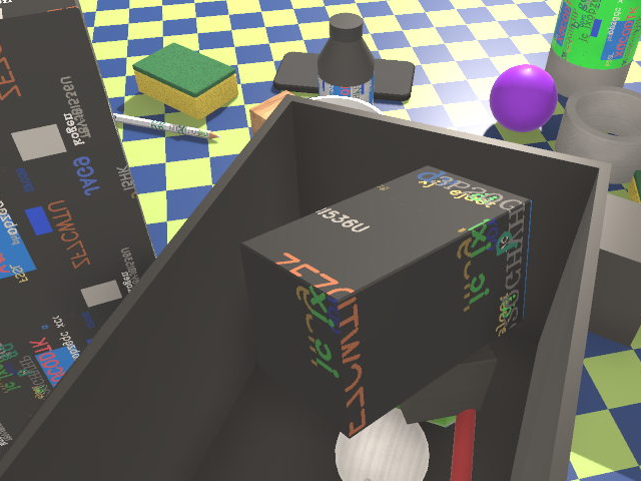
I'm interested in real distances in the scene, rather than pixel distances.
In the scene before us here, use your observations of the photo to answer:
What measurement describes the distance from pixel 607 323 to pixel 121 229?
0.352 meters

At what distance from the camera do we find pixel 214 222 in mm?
356

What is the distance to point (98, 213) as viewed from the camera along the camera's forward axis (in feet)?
0.963

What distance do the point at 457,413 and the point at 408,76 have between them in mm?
470

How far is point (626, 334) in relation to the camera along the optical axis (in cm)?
47.0

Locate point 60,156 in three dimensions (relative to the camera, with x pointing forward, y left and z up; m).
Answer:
(0.269, 0.103, 0.033)

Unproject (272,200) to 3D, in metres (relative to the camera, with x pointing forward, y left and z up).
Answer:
(0.426, 0.031, 0.025)

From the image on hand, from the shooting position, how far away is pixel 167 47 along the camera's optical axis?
734 mm

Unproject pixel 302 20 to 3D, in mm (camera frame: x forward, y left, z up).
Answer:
(844, 22, 281)

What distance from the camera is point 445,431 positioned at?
1.419ft

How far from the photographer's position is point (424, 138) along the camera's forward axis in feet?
1.289

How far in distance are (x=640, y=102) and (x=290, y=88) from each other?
0.359 m

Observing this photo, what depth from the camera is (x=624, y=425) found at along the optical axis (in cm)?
43.3

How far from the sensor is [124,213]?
0.299 meters

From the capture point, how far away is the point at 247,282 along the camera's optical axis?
0.972ft
